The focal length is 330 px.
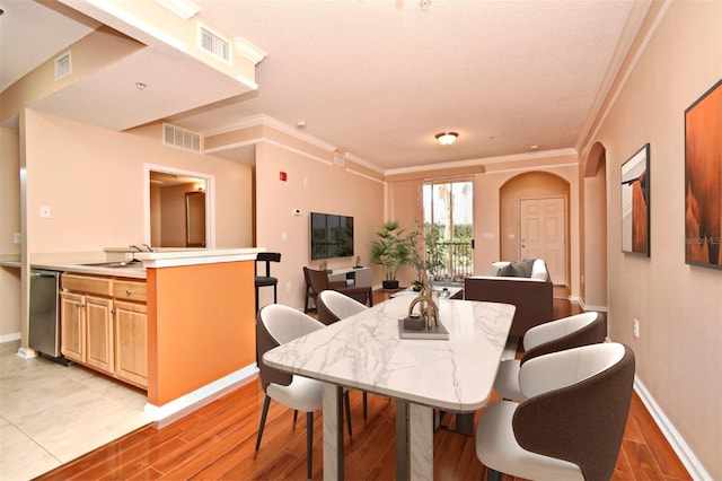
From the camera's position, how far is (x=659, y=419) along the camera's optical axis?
2.06 meters

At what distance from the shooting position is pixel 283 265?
190 inches

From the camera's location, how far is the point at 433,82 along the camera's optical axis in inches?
136

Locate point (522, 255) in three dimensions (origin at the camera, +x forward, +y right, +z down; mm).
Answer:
(6965, 3435, 323)

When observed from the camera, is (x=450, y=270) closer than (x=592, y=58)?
No

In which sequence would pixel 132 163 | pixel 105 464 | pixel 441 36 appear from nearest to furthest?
pixel 105 464, pixel 441 36, pixel 132 163

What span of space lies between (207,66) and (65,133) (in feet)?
7.27

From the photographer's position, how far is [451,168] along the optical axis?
23.1 feet

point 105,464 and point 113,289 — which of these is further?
point 113,289

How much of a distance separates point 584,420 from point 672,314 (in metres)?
1.51

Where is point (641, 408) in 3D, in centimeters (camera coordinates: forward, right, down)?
(229, 196, 117)

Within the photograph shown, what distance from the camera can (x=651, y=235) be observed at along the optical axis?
2.24 m

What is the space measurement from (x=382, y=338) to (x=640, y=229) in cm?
223

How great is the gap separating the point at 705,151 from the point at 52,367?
4.88m

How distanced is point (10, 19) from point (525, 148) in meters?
6.69

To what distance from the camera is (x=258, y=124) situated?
4457 millimetres

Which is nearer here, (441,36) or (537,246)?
(441,36)

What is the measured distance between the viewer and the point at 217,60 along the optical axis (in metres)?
2.60

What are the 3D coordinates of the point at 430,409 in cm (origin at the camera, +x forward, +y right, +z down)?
(101, 21, 52)

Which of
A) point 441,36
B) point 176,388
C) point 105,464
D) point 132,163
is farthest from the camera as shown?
point 132,163

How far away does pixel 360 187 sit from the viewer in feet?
22.4

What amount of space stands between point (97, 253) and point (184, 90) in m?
2.24

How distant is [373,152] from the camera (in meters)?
6.27
